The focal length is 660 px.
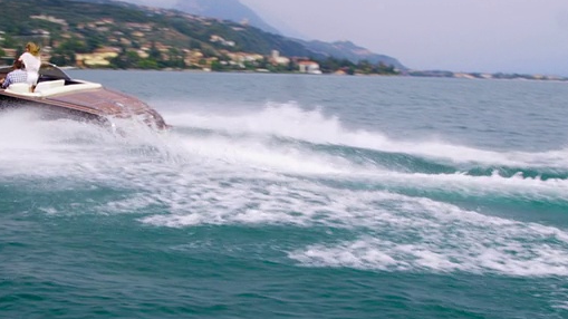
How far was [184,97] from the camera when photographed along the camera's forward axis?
48.8m

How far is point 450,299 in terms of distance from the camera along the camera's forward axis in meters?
8.16

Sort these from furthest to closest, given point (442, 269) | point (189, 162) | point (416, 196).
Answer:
point (189, 162) > point (416, 196) > point (442, 269)

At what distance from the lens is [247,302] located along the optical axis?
7829 millimetres

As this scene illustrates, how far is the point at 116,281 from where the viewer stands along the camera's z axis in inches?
327

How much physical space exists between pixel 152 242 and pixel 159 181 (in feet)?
13.4

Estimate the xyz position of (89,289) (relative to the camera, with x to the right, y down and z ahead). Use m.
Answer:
(-2.33, 1.56, 7.99)

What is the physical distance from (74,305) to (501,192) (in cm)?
999

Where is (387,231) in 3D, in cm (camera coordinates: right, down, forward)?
(168, 117, 1082)

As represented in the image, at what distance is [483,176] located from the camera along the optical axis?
16044mm

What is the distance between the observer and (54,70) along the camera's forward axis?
20852 millimetres

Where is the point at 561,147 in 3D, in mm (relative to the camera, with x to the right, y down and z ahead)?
(10198, -431, 24446)

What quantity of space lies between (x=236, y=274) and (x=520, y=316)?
3512 mm

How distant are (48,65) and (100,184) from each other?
9.18m

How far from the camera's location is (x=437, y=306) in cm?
796

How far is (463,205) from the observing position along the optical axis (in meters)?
13.0

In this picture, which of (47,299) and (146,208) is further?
(146,208)

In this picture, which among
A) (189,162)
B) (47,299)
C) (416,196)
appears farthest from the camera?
(189,162)

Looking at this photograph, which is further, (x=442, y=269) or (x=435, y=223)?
(x=435, y=223)

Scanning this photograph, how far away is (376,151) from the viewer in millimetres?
18775

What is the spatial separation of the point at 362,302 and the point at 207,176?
697cm

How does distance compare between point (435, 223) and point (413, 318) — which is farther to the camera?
point (435, 223)

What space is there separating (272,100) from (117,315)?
144ft
